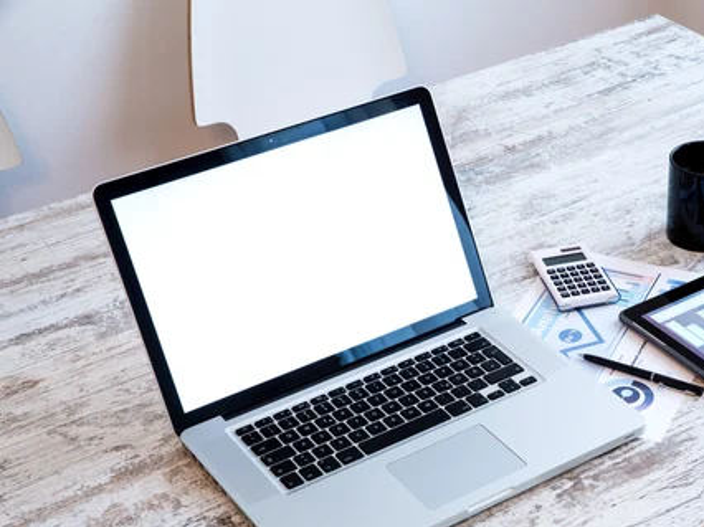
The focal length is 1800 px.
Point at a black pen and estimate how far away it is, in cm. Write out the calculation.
Location: (646, 375)
Opposite edges: (582, 356), (703, 392)
Apparent size = √((703 - 582)² + (392 - 356)²) = 126 px
Real size ≈ 10.8 cm
Depth = focal length × real size / apparent size = 1800 × 10.8 / 126 = 154.3 cm
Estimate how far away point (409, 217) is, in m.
1.599
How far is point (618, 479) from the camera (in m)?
1.459
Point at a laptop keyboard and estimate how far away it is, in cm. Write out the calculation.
Location: (384, 408)
Opposite edges: (255, 455), (513, 359)
Apparent size = √((513 - 255)² + (455 - 359)²) = 275 px
Real size ≈ 23.2 cm
Depth = focal length × real size / apparent size = 1800 × 23.2 / 275 = 151.9 cm
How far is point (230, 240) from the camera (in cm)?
152.4
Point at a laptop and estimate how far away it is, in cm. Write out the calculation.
Location: (346, 337)
Opposite edges: (172, 164), (499, 501)
Apparent size = √((499 - 172)² + (501 - 164)²) = 470 px
Real size ≈ 39.9 cm
Depth = focal length × real size / apparent size = 1800 × 39.9 / 470 = 152.8 cm
